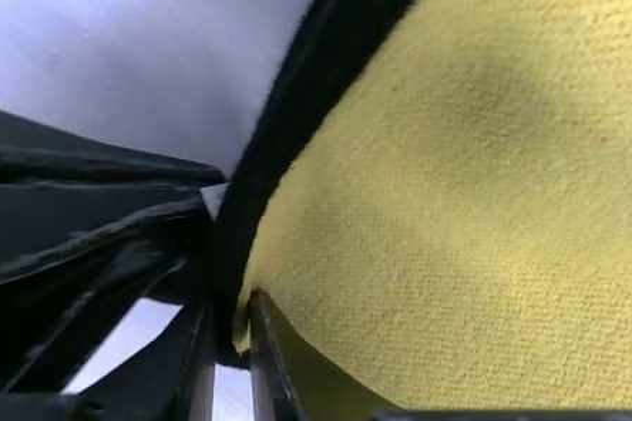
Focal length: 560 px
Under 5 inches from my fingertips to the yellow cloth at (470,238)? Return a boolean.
true
